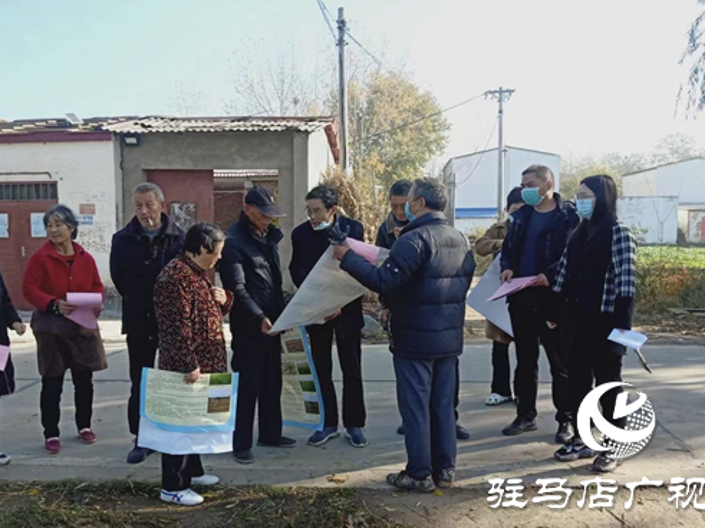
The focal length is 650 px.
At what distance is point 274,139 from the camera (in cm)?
1164

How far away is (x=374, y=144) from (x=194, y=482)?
1287 inches

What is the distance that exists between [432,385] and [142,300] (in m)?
2.00

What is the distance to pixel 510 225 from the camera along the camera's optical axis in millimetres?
5025

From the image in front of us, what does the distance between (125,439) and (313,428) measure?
1403 millimetres

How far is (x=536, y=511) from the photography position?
12.1 ft

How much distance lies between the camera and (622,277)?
160 inches

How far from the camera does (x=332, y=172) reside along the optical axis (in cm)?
1251

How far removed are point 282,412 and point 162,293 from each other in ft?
5.39

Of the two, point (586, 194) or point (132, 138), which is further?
point (132, 138)

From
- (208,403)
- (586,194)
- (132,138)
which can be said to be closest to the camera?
(208,403)

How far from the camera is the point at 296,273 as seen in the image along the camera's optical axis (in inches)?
184

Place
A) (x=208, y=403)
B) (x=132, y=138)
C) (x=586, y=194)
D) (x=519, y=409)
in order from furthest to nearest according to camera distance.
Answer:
1. (x=132, y=138)
2. (x=519, y=409)
3. (x=586, y=194)
4. (x=208, y=403)

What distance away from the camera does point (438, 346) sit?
386 cm

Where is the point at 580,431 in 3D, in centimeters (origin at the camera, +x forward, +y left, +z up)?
(436, -148, -109)

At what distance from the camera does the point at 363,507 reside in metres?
3.64

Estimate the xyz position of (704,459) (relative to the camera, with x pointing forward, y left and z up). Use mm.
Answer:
(4436, -2293, -1281)

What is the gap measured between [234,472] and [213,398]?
823 mm

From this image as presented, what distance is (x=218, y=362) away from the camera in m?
3.68

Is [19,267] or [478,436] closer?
[478,436]

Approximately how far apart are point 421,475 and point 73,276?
2660mm

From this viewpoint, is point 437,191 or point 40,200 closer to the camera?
point 437,191

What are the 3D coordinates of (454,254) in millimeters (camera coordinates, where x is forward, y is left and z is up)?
(3889, -595, 55)
